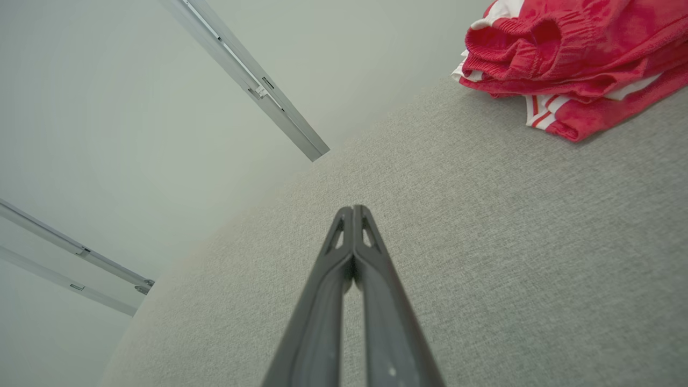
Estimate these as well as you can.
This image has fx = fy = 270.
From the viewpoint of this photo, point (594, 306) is 124 millimetres away.
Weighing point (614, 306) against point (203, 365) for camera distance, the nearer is point (614, 306).
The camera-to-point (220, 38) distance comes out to 607 millimetres.
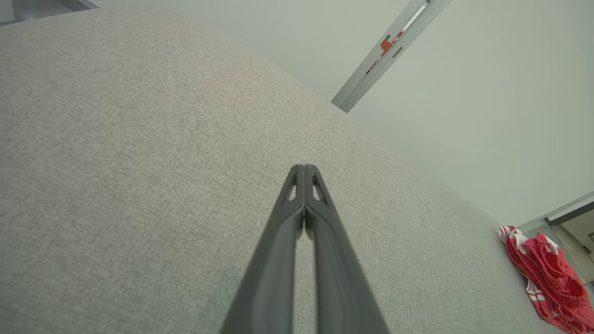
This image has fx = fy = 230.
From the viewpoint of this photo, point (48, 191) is 129 millimetres away.
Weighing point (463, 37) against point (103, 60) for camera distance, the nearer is point (103, 60).
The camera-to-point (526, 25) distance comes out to 541 millimetres.
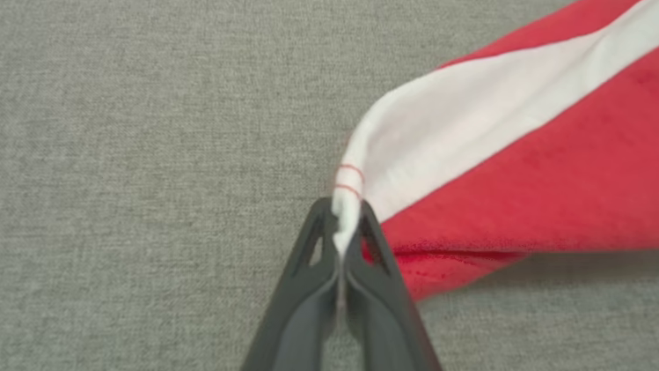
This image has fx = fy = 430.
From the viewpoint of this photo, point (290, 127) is 157 millimetres away.
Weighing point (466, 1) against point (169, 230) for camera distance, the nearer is point (169, 230).
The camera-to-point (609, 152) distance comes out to 123 millimetres.
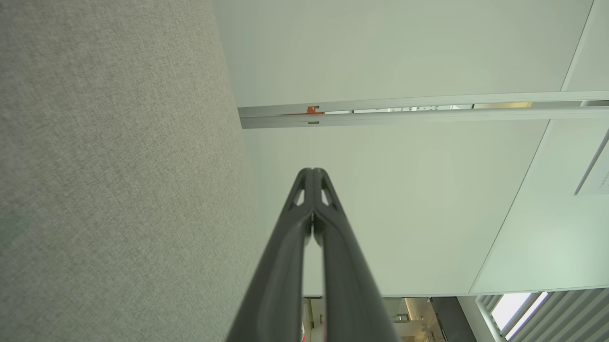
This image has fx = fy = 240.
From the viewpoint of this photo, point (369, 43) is 605 millimetres away.
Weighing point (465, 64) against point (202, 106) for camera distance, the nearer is point (202, 106).
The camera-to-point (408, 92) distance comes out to 664 millimetres.
